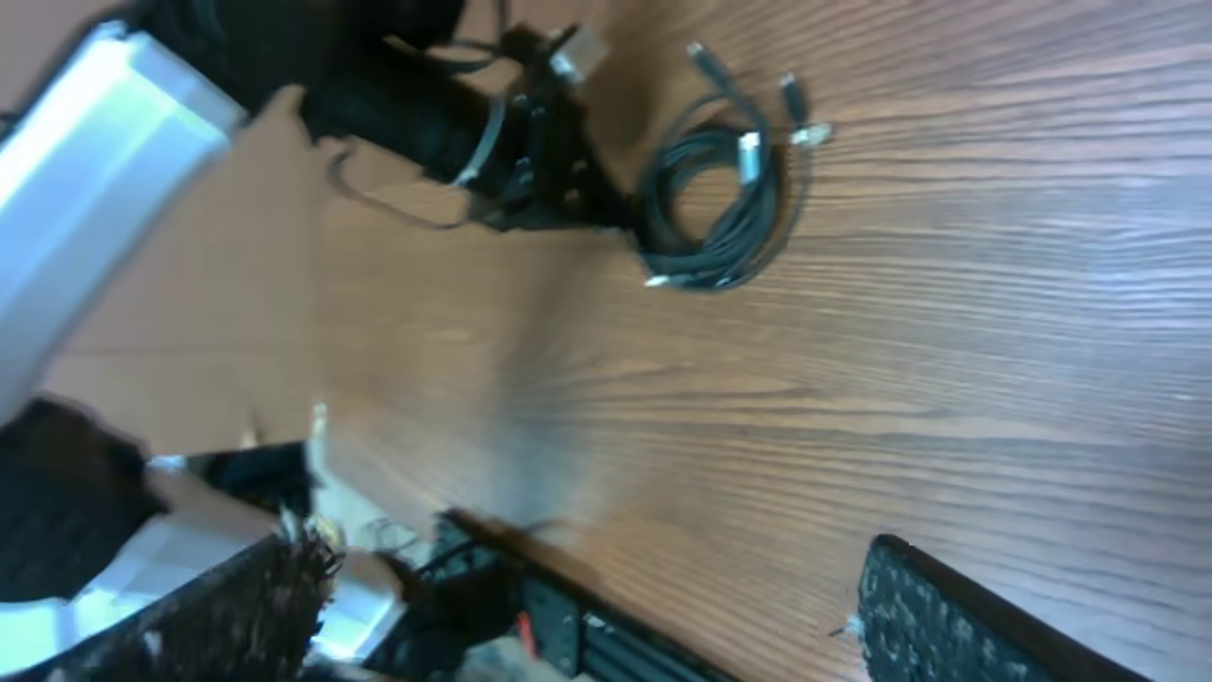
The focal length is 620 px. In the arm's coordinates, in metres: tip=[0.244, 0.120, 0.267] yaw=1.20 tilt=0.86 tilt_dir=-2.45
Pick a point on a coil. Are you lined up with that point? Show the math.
Coil: pixel (720, 190)
Spot straight below the gripper: (1017, 393)
Error right in the picture ≈ -0.171 m
Error up in the picture ≈ 0.118 m
Picture right, in the arm's axes = (cos(yaw), sin(yaw)) = (cos(1.20), sin(1.20)) = (0.362, 0.932)
Picture up, in the arm's axes = (-sin(yaw), cos(yaw)) = (-0.932, 0.362)
Move = error right · picture right + error up · picture up = -0.171 · (0.362, 0.932) + 0.118 · (-0.932, 0.362) = (-0.172, -0.117) m
Goal = tip + move = (0.244, 0.120) + (-0.172, -0.117) = (0.072, 0.003) m
Distance to move = √((-0.172)² + (-0.117)²) = 0.208 m
Lined up (within 0.02 m)? 0.208 ≥ 0.02, so no
